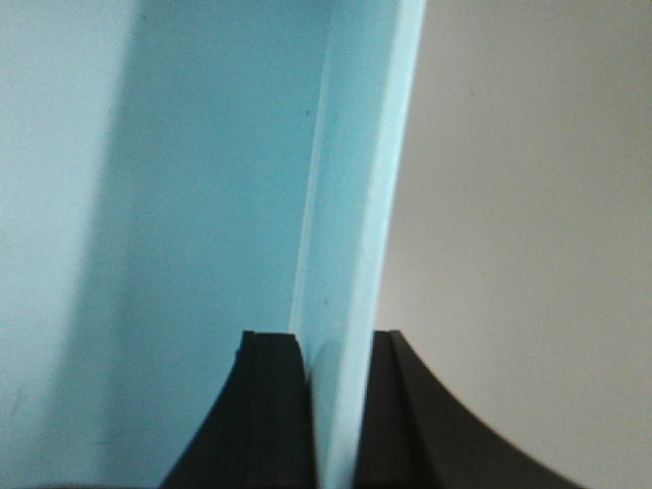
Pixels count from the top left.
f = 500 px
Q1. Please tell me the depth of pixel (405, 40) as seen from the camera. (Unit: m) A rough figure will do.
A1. 0.09

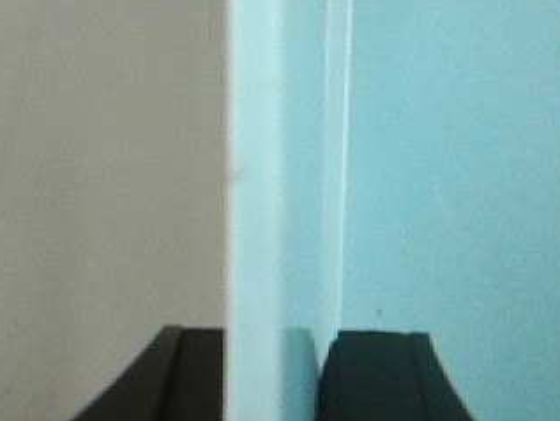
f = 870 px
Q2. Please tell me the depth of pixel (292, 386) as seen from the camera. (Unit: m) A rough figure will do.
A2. 0.09

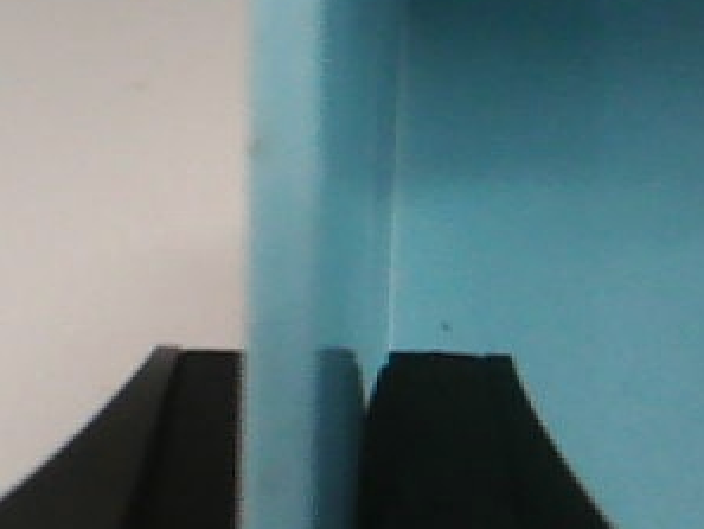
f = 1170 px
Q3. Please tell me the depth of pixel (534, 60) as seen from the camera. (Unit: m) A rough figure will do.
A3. 0.19

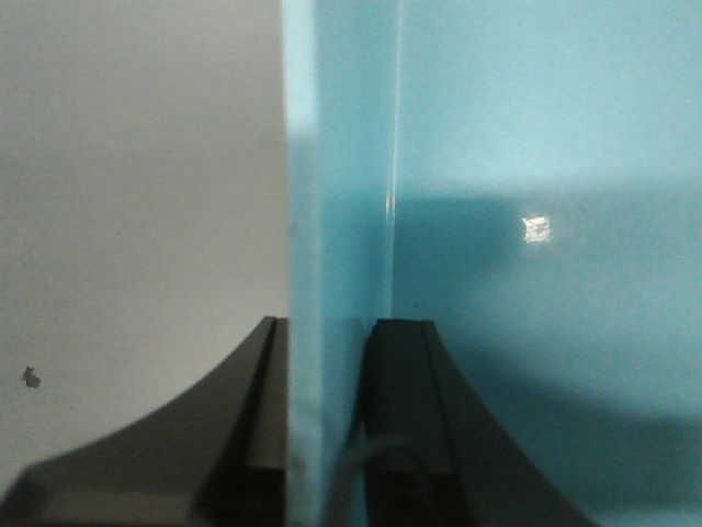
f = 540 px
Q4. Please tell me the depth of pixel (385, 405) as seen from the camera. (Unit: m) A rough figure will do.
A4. 0.08

